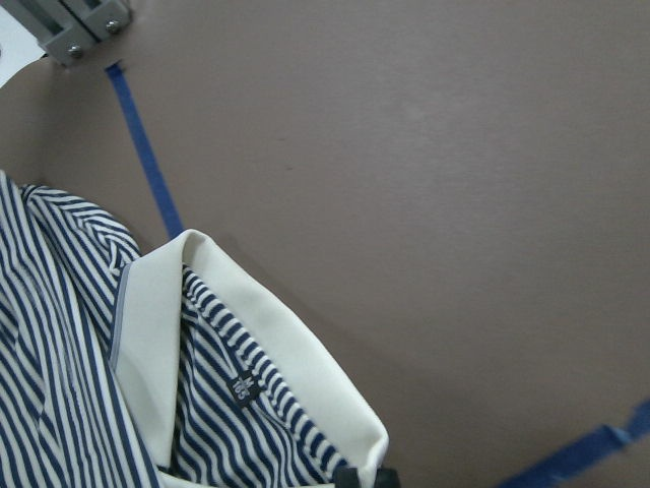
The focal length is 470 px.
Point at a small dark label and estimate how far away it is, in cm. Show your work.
Location: (245, 388)
Edges: (238, 376), (251, 401)
Apparent span = sqrt((251 - 238)^2 + (401 - 376)^2) = 28 px
Physical span: about 1.2 cm
Depth = focal length * physical span / apparent span = 470 * 1.2 / 28 = 20.1 cm
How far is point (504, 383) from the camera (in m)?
0.192
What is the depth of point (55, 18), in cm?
32.1
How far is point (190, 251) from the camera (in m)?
0.233
